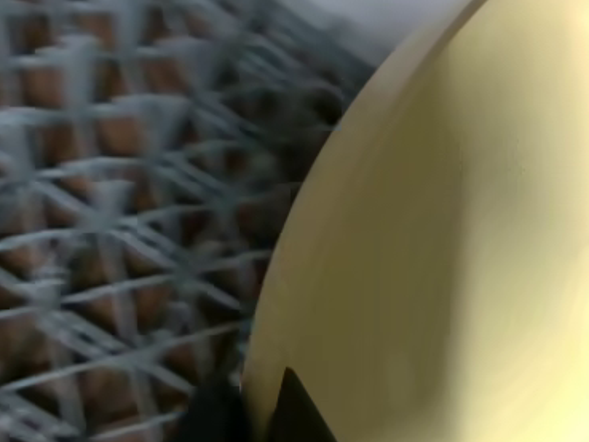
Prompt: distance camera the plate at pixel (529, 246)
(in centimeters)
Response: 14.2 centimeters

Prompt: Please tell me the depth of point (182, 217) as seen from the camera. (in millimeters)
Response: 317 millimeters

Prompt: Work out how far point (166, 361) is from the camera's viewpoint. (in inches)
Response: 11.5 inches

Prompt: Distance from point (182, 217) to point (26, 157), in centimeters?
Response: 9.8 centimeters

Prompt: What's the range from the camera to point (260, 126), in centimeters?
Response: 35.3 centimeters

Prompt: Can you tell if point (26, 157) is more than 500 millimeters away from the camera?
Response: no

